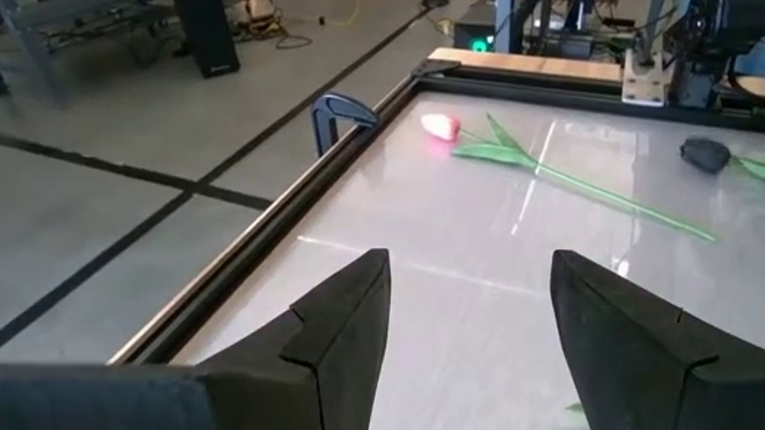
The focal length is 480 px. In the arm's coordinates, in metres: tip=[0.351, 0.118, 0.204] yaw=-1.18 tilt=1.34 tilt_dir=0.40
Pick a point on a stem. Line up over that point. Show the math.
Stem: at (563, 175)
Where the gripper would land: below the picture
Error right in the picture ≈ 0.114 m
Error up in the picture ≈ 0.353 m
Picture right, in the arm's axes = (cos(yaw), sin(yaw)) = (cos(-1.18), sin(-1.18)) = (0.381, -0.925)
Picture up, in the arm's axes = (-sin(yaw), cos(yaw)) = (0.925, 0.381)
Move = error right · picture right + error up · picture up = 0.114 · (0.381, -0.925) + 0.353 · (0.925, 0.381) = (0.370, 0.029) m
Target = tip + move = (0.351, 0.118) + (0.370, 0.029) = (0.721, 0.147) m
Distance to move = √(0.370² + 0.029²) = 0.371 m
Already lined up (within 0.02 m)? 0.371 ≥ 0.02, so no
